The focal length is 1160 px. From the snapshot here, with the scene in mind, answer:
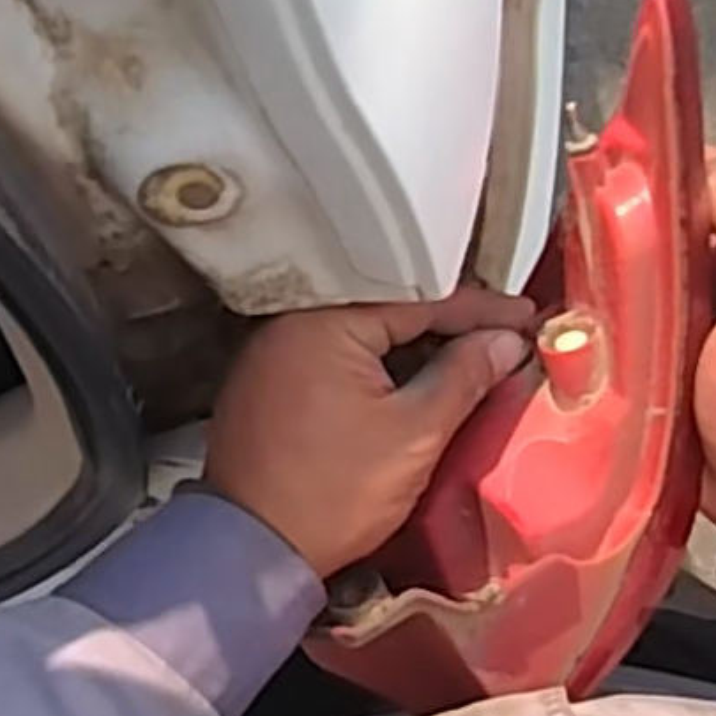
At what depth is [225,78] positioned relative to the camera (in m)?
0.32

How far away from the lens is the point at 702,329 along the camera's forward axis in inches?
14.90

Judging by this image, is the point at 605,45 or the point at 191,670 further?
the point at 605,45

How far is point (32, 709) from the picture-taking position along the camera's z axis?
333mm

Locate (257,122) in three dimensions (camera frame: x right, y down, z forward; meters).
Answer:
(-0.028, -0.064, 0.325)

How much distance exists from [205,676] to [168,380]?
0.448 feet

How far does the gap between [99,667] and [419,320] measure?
15.5 cm

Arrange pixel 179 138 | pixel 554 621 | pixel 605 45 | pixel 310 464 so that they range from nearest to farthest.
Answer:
pixel 179 138 → pixel 310 464 → pixel 554 621 → pixel 605 45

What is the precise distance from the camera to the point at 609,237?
38.5 centimetres

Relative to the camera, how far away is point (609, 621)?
41.9 cm

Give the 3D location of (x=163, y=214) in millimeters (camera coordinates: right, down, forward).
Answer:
(-57, -42, 344)

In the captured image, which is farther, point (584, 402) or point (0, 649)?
point (584, 402)

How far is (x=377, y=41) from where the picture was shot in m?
0.31

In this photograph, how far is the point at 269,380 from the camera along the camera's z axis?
0.38 m

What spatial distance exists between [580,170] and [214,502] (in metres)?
0.16

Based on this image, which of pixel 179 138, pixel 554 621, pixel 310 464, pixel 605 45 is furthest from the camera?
pixel 605 45

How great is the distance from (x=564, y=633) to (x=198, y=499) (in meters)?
0.14

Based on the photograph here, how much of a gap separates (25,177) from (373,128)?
0.327 feet

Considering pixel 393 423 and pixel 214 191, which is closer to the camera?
pixel 214 191

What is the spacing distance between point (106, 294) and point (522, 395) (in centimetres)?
15.3

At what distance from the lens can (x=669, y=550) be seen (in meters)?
0.42

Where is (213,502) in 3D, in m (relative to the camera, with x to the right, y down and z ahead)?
(-0.046, 0.046, 0.368)

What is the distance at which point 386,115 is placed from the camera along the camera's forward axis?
31.9cm
